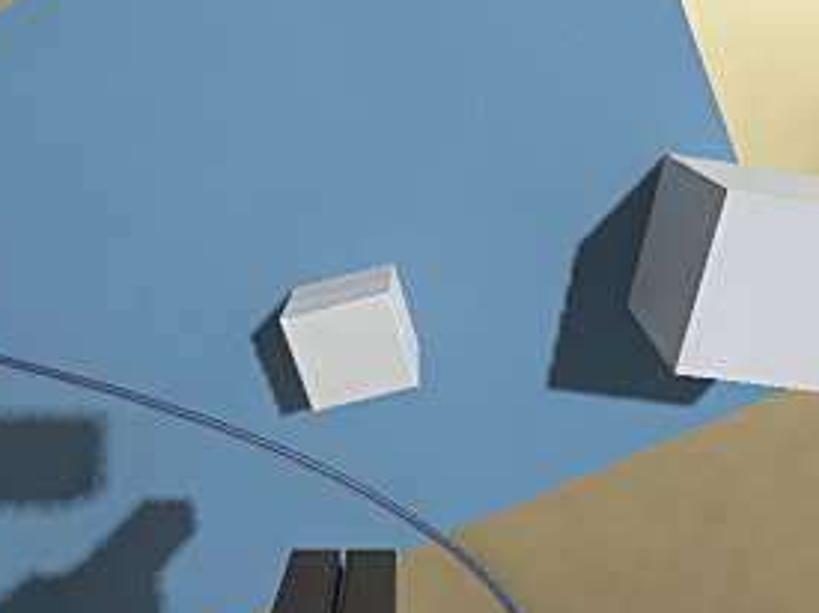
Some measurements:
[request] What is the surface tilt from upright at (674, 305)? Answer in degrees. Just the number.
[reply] 0
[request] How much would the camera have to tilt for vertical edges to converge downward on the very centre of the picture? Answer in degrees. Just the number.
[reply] 21
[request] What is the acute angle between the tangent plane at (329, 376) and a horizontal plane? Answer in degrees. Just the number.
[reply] 0
